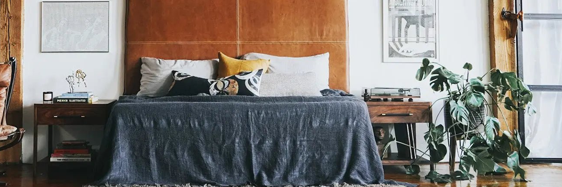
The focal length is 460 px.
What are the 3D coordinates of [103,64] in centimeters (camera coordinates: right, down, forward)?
(-151, -24, 377)

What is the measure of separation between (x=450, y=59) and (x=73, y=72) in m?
3.23

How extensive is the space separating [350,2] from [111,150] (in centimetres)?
237

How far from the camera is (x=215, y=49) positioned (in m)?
3.83

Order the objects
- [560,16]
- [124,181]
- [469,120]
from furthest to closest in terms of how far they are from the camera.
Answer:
[560,16]
[469,120]
[124,181]

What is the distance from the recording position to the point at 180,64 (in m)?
3.68

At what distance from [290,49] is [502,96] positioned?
5.37ft

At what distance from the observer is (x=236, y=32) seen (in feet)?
12.6

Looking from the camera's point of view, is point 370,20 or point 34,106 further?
point 370,20

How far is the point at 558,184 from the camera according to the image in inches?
129

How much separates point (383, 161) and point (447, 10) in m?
1.54

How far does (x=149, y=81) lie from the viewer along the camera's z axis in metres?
3.60

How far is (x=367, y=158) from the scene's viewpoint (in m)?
2.99

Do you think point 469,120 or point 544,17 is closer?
point 469,120

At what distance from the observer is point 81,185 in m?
2.92

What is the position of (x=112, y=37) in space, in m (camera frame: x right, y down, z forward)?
(-1.44, -0.48, 3.78)

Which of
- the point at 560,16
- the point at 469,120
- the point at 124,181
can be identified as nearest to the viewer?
the point at 124,181

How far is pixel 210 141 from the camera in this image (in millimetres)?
2817

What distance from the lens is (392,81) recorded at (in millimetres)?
4043

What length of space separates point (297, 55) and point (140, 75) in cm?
133

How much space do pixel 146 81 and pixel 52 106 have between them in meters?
0.74

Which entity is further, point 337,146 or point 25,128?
point 25,128

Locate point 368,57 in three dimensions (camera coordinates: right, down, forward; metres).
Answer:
(0.74, -0.31, 4.04)
